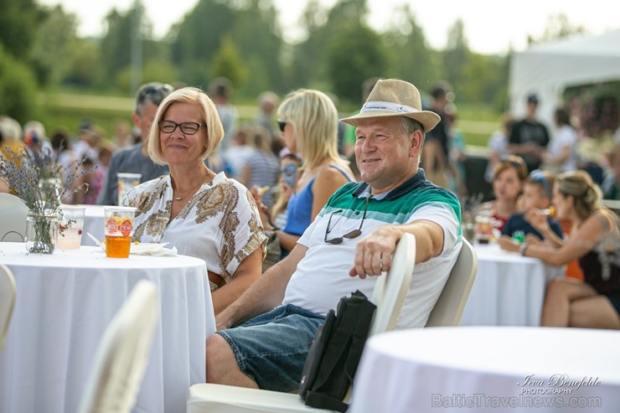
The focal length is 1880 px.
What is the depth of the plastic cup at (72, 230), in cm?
761.9
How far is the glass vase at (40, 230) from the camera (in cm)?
732.2
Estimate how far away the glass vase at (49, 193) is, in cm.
761.2
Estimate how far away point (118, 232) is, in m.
7.18
